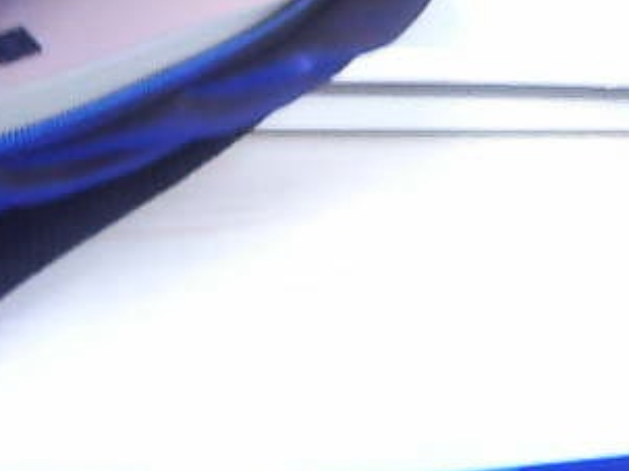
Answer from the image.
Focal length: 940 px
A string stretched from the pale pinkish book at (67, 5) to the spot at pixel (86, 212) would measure 7 cm.
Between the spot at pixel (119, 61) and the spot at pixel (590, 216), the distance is 24 cm.
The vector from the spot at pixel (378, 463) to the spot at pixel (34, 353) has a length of 12 cm.
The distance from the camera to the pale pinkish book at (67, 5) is 31 cm.
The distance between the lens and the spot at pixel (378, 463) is 33 cm.
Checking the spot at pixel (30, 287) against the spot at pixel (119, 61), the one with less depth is the spot at pixel (119, 61).
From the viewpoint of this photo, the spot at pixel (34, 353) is 32 cm away.
